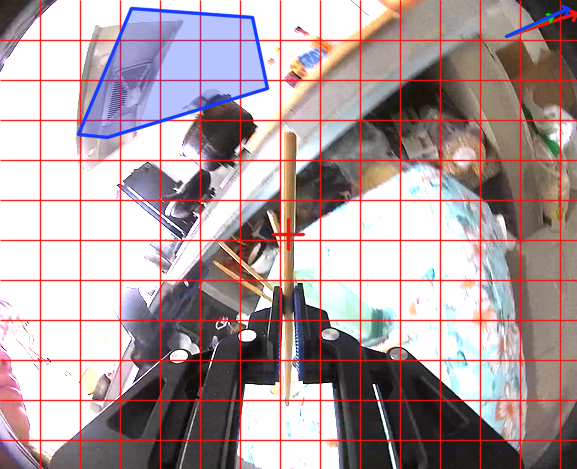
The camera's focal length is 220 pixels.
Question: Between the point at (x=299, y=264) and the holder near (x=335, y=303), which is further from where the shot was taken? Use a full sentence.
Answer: When the holder near (x=335, y=303) and the point at (x=299, y=264) are compared by camera distance, the farther is the point at (x=299, y=264).

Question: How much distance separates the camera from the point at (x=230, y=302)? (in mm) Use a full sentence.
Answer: Relative to the camera, the point at (x=230, y=302) sits at a depth of 1216 millimetres.

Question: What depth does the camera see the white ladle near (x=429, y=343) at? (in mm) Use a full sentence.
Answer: The white ladle near (x=429, y=343) is at a depth of 198 millimetres.

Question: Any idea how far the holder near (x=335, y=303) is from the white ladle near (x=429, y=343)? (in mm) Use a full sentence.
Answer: A string stretched from the holder near (x=335, y=303) to the white ladle near (x=429, y=343) would measure 129 millimetres.

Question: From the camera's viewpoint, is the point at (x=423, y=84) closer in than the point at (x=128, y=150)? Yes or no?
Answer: Yes.

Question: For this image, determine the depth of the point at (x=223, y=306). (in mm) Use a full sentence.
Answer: The camera depth at the point at (x=223, y=306) is 1419 millimetres.

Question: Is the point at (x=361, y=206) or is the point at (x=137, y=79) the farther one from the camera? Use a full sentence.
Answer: Depth comparison of the point at (x=361, y=206) and the point at (x=137, y=79): the farther is the point at (x=137, y=79).

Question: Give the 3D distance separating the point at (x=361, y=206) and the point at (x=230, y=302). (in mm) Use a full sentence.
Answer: A straight line from the point at (x=361, y=206) to the point at (x=230, y=302) would be 994 millimetres long.

